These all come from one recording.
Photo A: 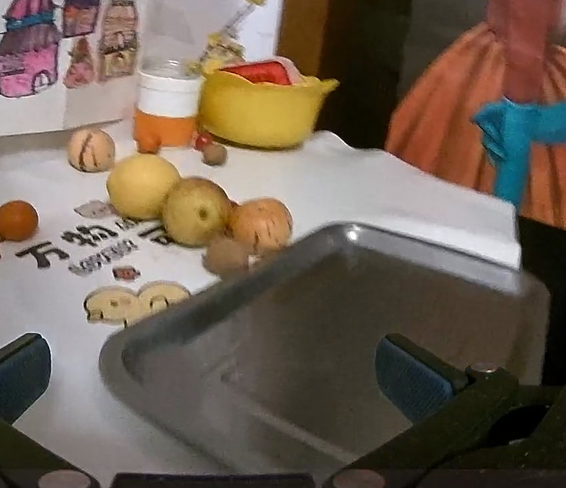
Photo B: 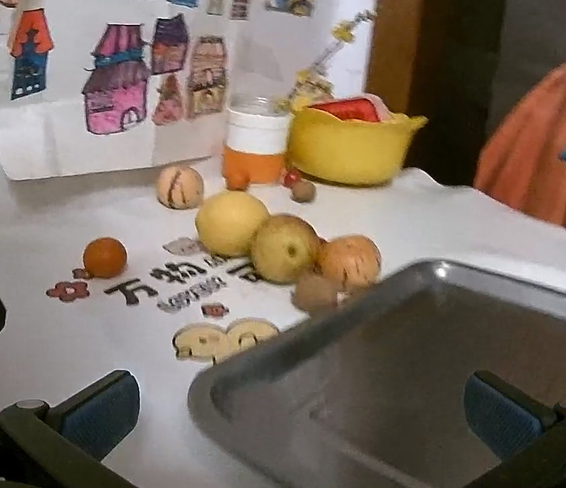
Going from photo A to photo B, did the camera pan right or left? left
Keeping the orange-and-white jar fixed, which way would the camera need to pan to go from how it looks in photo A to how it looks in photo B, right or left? left
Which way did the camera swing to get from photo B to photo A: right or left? right
